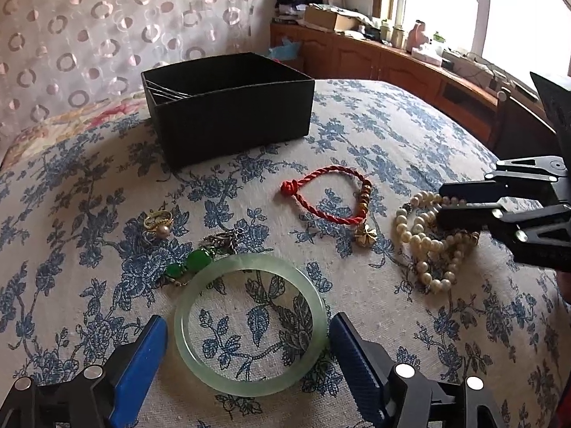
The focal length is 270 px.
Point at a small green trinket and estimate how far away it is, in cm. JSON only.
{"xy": [200, 257], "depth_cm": 13.8}
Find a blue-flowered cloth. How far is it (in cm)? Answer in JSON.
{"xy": [55, 275], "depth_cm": 14.0}
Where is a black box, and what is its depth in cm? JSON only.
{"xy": [246, 101], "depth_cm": 17.3}
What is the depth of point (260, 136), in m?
0.204
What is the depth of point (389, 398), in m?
0.063
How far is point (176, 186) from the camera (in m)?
0.185
